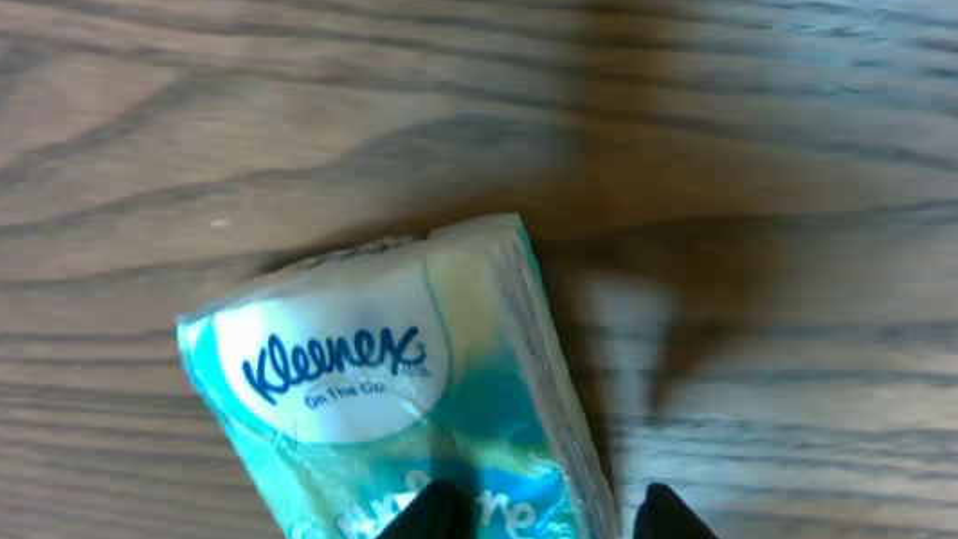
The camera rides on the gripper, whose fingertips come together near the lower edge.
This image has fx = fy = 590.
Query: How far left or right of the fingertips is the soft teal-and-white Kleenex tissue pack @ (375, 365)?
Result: 2.3 cm to the left.
